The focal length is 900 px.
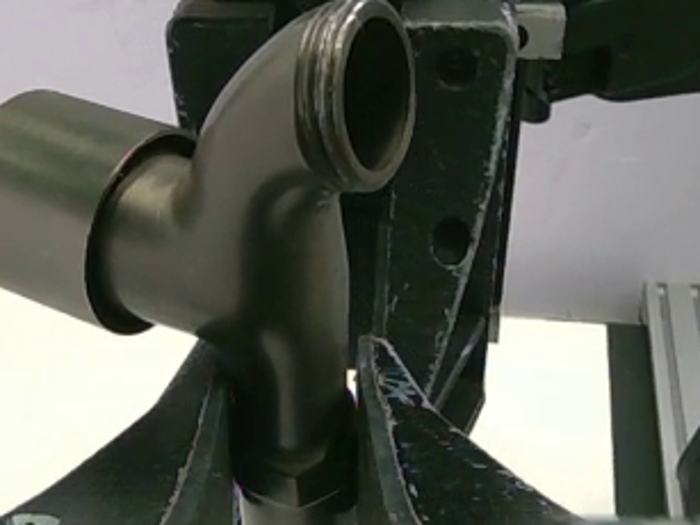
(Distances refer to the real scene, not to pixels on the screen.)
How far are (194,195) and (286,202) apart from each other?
0.012 meters

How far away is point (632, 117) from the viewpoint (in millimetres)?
747

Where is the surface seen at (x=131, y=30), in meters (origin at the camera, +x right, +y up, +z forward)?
(-0.195, 0.206, 0.785)

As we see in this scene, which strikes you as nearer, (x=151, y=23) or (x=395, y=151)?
(x=395, y=151)

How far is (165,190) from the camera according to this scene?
0.362 ft

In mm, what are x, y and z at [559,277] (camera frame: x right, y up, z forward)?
(199, -14, 865)

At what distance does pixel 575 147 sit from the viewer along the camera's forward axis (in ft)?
2.545

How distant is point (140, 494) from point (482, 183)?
0.338 ft

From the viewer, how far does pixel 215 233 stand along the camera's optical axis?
0.105 metres

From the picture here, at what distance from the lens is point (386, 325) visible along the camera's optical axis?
175mm

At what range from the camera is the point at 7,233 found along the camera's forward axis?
11.9 cm

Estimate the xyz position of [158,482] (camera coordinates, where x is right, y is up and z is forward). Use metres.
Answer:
(-0.019, -0.022, 0.088)

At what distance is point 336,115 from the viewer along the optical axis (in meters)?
0.090

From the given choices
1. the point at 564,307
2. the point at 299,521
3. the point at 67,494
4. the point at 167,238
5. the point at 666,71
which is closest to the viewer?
the point at 67,494

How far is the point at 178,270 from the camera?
0.110 m

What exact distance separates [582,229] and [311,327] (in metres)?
0.747

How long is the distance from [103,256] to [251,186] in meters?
0.027

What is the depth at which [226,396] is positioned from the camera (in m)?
0.122

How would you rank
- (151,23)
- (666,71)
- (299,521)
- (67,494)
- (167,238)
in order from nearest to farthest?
(67,494) < (167,238) < (299,521) < (666,71) < (151,23)

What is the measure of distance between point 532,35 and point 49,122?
0.103 m

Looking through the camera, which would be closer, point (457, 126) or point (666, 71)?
point (457, 126)

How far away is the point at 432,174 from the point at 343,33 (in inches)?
3.21

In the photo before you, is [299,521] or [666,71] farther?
[666,71]
